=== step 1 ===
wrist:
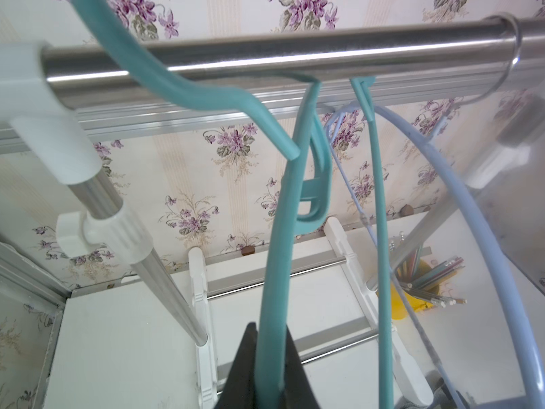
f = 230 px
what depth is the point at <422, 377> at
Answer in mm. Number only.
426
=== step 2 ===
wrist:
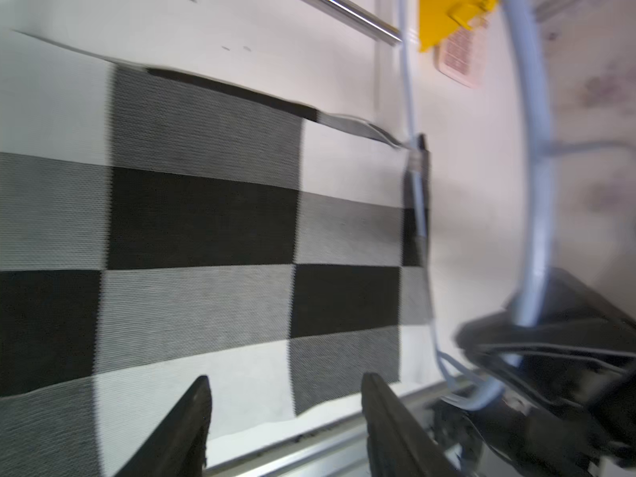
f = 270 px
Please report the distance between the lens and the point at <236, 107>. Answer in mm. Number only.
246
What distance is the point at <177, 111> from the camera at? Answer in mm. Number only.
216
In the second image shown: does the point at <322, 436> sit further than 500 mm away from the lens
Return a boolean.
false
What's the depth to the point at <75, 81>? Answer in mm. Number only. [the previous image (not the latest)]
89
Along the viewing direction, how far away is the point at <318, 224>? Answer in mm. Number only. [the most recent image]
299
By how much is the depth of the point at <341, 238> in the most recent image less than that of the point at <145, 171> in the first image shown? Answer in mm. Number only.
70
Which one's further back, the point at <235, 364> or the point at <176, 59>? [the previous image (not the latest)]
point at <176, 59>
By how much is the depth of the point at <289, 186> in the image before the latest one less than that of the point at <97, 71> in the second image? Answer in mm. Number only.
100
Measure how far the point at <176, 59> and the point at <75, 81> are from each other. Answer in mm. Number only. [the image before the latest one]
40
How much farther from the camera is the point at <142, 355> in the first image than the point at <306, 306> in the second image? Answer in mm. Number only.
156
